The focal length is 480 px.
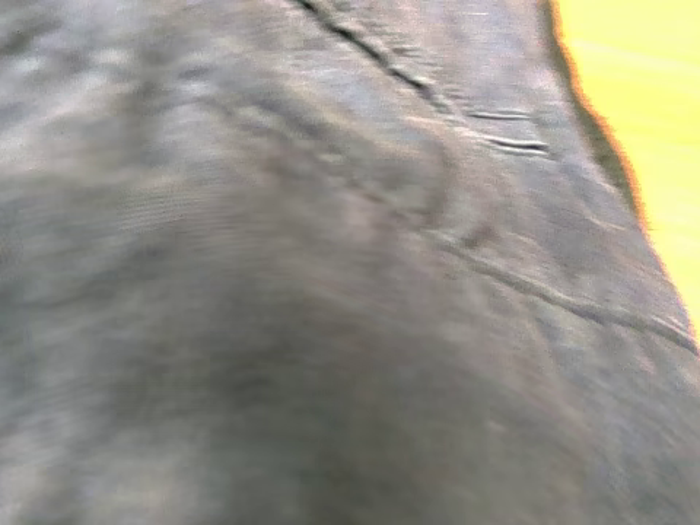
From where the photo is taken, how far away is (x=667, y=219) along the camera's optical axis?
25.0 cm

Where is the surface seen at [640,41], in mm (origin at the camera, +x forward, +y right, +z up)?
(346, 201, 153)

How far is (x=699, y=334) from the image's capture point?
21.0cm

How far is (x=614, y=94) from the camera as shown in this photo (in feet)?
1.03

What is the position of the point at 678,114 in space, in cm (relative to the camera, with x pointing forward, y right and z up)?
(30.8, 20.0, 9.1)

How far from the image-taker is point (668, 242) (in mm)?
240

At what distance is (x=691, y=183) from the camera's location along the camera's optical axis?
0.27 metres

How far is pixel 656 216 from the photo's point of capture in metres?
0.25

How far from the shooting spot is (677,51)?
34.6cm

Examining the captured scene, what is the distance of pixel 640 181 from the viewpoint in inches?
10.45

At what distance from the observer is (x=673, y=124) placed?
301mm
